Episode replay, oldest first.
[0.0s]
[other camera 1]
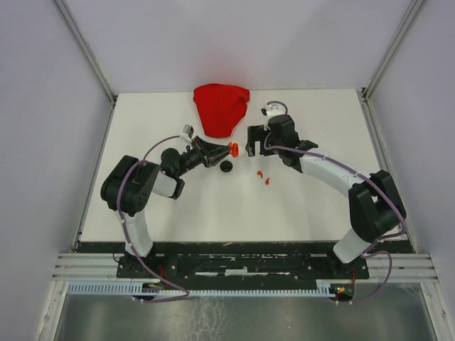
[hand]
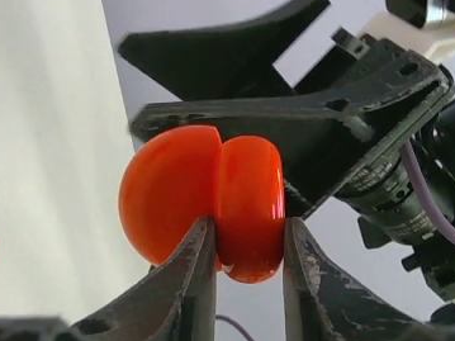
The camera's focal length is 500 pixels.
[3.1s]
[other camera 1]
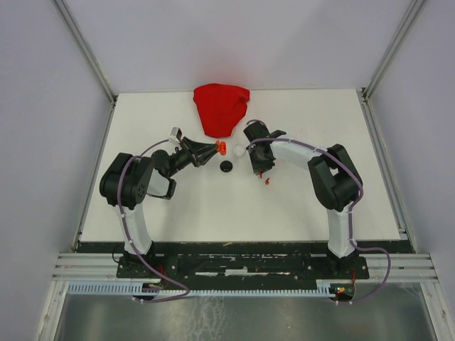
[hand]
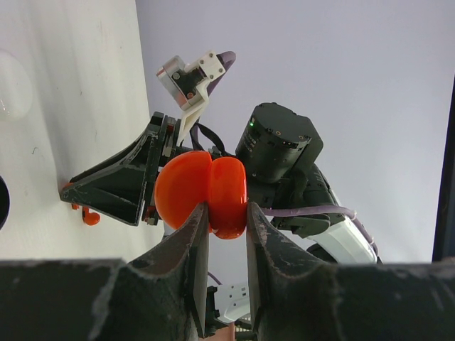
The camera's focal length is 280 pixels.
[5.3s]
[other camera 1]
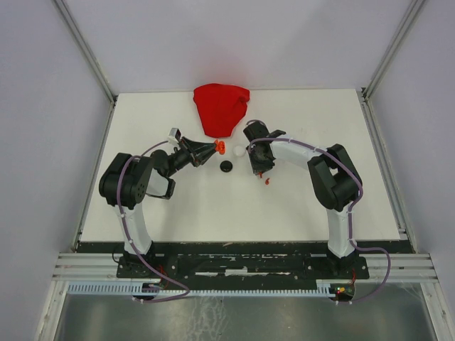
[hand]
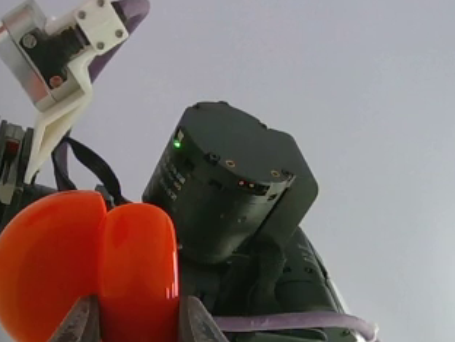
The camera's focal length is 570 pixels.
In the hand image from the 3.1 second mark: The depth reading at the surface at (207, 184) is 14.6 cm.
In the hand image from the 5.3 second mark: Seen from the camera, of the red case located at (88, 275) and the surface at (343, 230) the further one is the surface at (343, 230).
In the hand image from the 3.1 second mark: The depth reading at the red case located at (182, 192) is 14.6 cm.
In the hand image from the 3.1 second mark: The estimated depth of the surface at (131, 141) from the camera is 53.6 cm.
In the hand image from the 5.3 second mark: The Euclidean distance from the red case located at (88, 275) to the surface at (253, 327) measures 15.7 cm.
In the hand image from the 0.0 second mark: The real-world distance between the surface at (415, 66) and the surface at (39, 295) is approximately 31.2 cm.
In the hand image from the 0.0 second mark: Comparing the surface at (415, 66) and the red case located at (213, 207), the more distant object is the surface at (415, 66).
